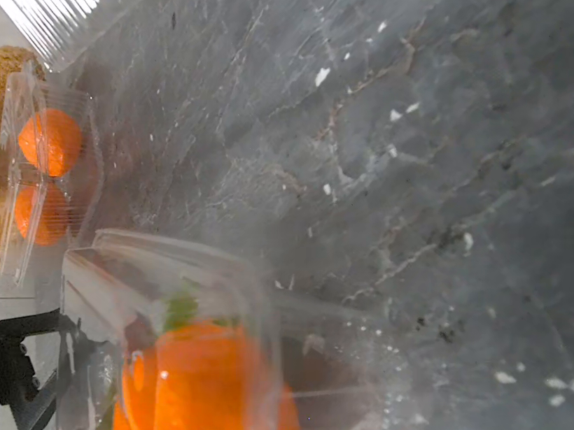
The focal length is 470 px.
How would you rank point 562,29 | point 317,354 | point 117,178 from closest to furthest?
point 562,29
point 317,354
point 117,178

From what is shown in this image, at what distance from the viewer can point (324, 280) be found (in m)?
0.18

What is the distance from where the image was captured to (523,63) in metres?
0.14

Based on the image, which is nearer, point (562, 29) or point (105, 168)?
point (562, 29)

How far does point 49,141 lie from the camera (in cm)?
38.7

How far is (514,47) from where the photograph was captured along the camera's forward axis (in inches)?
5.42

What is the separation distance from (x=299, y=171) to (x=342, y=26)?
0.153 ft

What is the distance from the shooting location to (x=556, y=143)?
0.13m

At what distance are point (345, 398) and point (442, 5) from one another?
0.11 metres

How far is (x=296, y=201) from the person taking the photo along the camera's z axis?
193 millimetres

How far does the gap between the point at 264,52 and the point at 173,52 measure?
0.10 metres

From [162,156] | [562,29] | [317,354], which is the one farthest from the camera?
[162,156]

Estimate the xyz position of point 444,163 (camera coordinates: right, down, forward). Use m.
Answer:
(0.040, -0.012, 0.148)

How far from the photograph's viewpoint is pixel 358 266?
16.6 centimetres

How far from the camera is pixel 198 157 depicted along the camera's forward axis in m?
0.26

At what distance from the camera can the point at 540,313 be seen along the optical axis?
12.6 centimetres

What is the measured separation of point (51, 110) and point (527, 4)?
1.171 feet

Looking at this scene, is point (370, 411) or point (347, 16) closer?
point (370, 411)

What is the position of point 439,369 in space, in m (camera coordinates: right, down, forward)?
(0.040, 0.040, 0.142)

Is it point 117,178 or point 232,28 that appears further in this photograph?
point 117,178

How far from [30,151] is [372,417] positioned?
33.6 cm

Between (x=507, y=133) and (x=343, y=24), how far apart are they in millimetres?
70

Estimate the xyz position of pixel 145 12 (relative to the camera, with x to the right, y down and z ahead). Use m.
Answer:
(-0.097, -0.127, 0.324)
